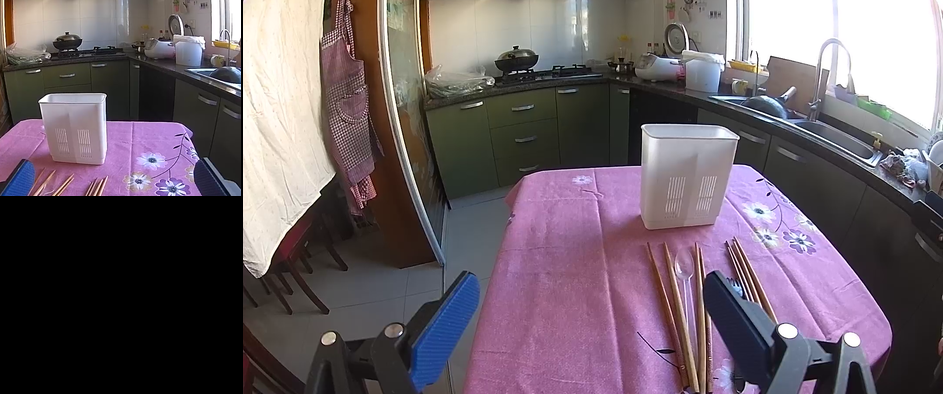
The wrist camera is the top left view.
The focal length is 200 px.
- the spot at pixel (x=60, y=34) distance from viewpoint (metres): 2.2
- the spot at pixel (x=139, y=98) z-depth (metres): 1.8
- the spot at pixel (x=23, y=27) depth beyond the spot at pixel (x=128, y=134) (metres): 1.5
